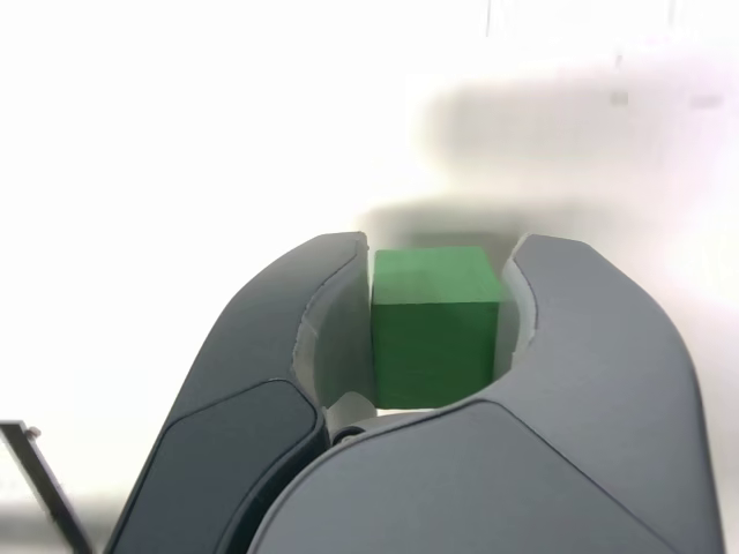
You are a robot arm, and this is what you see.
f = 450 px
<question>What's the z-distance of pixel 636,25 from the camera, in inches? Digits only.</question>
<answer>6.3</answer>
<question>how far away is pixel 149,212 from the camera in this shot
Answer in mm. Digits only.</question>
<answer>212</answer>
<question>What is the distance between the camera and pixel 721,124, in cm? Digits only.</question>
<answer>16.9</answer>
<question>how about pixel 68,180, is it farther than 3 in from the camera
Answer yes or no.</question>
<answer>yes</answer>
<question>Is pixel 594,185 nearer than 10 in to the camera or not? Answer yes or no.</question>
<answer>yes</answer>
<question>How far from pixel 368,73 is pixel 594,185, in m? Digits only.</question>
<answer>0.102</answer>
